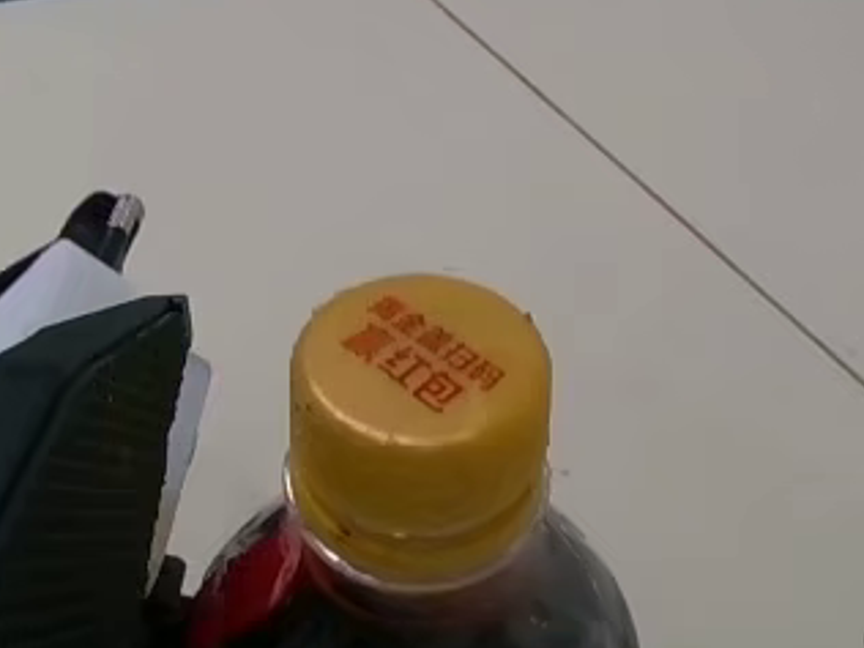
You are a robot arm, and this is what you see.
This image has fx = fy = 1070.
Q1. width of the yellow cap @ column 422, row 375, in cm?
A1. 2.4 centimetres.

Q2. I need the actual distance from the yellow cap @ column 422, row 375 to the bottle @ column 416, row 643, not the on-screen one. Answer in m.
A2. 0.037 metres.

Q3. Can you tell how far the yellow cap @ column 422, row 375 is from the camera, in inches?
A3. 3.9 inches.

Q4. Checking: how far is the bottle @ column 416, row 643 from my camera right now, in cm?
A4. 11.7 centimetres.

